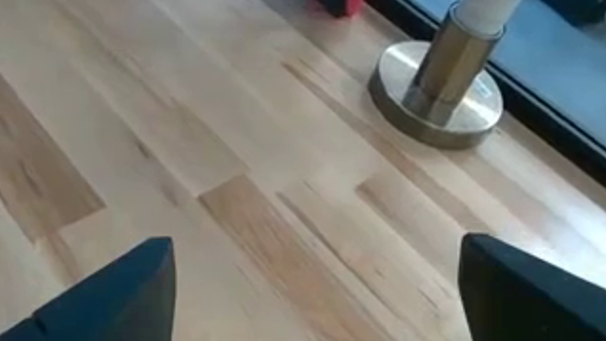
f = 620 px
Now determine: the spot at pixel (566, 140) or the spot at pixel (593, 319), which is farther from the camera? spot at pixel (566, 140)
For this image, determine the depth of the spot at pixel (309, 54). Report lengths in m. 0.475
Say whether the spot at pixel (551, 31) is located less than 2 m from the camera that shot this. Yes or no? no
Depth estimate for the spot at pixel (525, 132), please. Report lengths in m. 0.488
